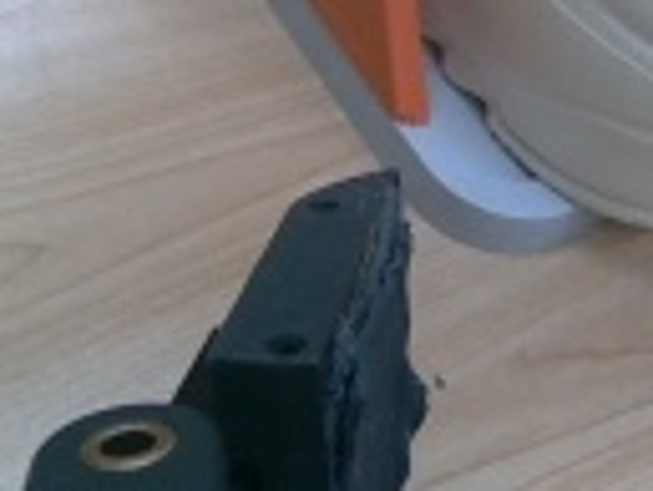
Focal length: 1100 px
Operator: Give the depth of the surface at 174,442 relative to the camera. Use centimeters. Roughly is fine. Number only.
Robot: 8
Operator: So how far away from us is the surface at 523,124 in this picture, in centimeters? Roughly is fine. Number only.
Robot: 21
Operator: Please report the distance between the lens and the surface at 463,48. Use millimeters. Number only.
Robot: 213
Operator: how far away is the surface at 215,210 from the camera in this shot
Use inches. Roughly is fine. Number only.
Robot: 8
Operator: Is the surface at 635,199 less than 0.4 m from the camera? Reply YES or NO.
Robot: YES
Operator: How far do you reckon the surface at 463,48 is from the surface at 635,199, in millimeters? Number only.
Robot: 45
